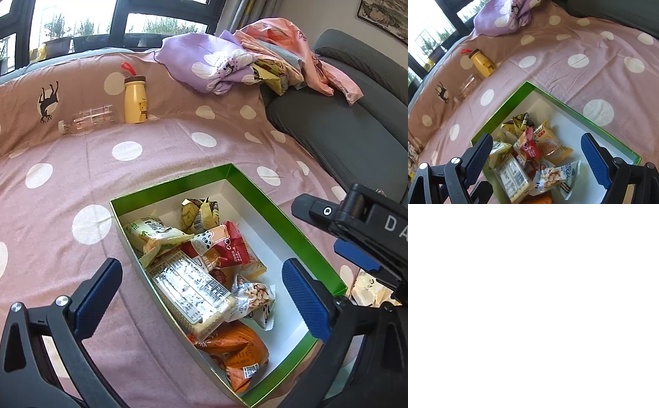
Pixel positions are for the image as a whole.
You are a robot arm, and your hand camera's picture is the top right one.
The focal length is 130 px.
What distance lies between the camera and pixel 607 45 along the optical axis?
0.35 metres

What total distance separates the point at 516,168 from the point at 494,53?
504mm

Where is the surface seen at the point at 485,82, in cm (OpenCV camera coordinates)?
(-20.8, -8.2, 51.4)

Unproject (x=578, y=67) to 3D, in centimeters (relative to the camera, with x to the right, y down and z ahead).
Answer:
(13.1, -10.1, 34.7)

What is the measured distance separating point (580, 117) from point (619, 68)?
0.22 meters

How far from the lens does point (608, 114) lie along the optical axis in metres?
0.23

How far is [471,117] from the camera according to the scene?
43.0 centimetres

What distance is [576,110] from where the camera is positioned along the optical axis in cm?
27.4

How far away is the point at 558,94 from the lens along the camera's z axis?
31.8 cm

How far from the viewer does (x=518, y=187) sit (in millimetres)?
175

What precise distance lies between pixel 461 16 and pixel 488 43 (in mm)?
785

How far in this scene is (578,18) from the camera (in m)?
0.52

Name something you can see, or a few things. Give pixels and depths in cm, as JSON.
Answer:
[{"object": "peanut pouch", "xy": [555, 175], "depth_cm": 17.2}, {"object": "red packet", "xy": [531, 147], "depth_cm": 20.5}]

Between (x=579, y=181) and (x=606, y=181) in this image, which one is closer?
(x=606, y=181)

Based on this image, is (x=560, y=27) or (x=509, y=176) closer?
(x=509, y=176)

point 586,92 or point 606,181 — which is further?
point 586,92

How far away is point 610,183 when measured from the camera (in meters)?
0.05

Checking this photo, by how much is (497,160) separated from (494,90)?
26.7 centimetres
